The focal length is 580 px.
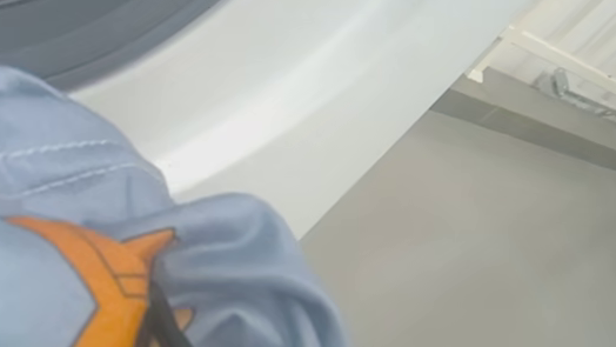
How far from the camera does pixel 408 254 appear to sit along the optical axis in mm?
1018

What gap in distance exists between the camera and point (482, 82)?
1631mm

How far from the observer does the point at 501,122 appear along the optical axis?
5.438 feet

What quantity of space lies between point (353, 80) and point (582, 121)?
175.0cm

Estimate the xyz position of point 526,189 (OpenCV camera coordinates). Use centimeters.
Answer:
(46.9, 3.9, 148.9)

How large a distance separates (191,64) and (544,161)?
158.0 cm

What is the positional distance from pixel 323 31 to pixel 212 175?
0.294ft

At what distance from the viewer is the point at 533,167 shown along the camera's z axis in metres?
1.617

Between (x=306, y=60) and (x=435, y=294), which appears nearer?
(x=306, y=60)

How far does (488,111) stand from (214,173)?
1401mm

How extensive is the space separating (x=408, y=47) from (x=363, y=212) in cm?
75.1

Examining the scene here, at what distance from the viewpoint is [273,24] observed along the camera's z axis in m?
0.258

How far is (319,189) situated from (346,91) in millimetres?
72

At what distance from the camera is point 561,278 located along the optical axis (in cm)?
127.5

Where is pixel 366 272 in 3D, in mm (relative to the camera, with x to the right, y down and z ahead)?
(80, 146, 911)

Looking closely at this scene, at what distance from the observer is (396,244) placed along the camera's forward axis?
101.6cm

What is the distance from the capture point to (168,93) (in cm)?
26.1

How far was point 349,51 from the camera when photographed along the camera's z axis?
286 mm

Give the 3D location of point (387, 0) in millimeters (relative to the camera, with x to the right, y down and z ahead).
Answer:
(32, -75, 274)

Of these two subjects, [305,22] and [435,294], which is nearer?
[305,22]
